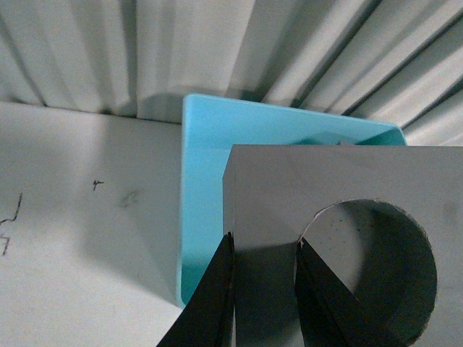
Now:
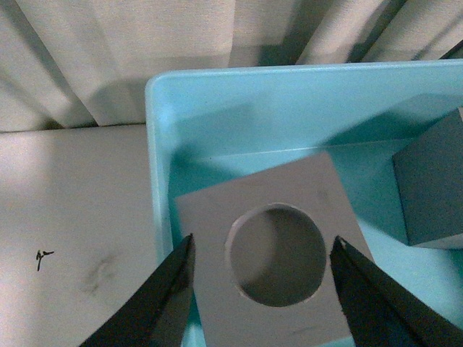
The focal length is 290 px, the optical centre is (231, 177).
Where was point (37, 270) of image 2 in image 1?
[93, 190]
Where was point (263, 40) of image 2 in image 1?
[244, 87]
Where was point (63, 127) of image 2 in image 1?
[114, 114]
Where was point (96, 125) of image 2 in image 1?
[135, 117]
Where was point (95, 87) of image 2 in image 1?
[151, 93]
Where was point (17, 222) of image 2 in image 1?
[83, 162]
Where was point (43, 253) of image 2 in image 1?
[97, 182]
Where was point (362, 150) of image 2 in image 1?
hidden
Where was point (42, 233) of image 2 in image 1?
[97, 171]
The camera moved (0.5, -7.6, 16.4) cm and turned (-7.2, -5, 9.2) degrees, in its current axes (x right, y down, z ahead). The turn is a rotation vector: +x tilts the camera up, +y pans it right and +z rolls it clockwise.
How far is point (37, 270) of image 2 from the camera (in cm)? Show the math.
In image 1: (93, 190)
Lens distortion: small
Without the rotation = (93, 190) rotated by (7.2, 5, -9.2) degrees = (124, 173)
Parallax in y = 173 - 270 = -97 px
Pixels from centre = 173 - 177 = -4 px
Depth = (focal length × move down - pixels from centre × move ahead) / parallax = (290 × (-7.6) - (-4) × 16.4) / (-97) = (-2204 - (-65.6)) / (-97) = -2138.4 / (-97) = 22.0 cm
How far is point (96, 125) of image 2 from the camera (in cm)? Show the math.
In image 1: (135, 117)
Lens distortion: small
Without the rotation = (135, 117) rotated by (7.2, 5, -9.2) degrees = (149, 95)
Parallax in x = 149 - 96 = 53 px
Pixels from centre = 149 - 231 = -82 px
Depth = (focal length × move right - pixels from centre × move ahead) / parallax = (290 × 0.5 - (-82) × 16.4) / 53 = (145 - (-1344.8)) / 53 = 1489.8 / 53 = 28.1 cm
